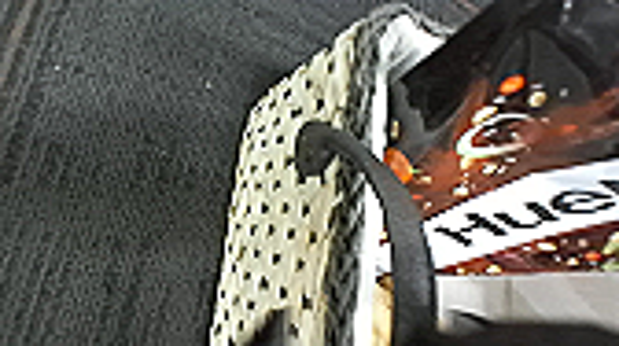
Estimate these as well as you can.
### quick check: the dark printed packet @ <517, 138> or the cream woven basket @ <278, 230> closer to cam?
The dark printed packet

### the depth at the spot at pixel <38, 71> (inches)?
Roughly 9.2 inches

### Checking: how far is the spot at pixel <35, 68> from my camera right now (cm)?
Roughly 23.4 centimeters

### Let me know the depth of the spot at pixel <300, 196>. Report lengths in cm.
Roughly 18.8 centimeters

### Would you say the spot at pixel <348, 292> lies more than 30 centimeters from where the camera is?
No

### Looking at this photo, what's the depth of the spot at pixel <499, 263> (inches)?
Roughly 9.0 inches

